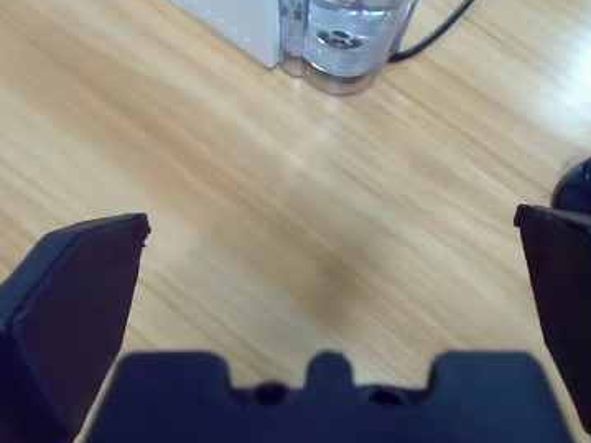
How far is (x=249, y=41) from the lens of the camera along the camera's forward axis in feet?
1.196

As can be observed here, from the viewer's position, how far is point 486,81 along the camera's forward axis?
38.5 cm

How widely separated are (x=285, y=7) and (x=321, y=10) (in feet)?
0.095

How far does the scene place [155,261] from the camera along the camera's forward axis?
334 mm

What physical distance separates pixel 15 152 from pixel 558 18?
1.433ft

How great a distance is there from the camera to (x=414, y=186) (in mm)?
356

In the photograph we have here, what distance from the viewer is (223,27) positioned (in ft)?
1.226

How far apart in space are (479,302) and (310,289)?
11.9 cm

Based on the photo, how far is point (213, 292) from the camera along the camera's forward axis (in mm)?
328

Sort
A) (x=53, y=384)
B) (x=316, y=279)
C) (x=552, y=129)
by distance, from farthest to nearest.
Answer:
(x=552, y=129), (x=316, y=279), (x=53, y=384)

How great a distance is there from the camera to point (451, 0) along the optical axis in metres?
0.407

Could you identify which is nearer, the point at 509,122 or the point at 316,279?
the point at 316,279

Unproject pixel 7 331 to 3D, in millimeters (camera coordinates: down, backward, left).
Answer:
(17, -77, 44)

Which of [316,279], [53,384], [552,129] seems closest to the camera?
[53,384]

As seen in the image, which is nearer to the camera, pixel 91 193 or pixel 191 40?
pixel 91 193

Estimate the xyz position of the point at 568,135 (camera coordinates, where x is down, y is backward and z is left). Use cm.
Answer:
(-6.7, -37.3, -21.4)

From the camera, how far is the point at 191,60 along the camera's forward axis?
0.383 metres

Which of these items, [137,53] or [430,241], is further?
[137,53]

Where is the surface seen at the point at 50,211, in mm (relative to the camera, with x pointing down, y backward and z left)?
(-6, -343, 165)

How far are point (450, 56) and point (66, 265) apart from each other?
1.211ft

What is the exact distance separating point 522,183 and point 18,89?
1.232 feet

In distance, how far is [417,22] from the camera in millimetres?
400

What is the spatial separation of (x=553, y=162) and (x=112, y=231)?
0.353m
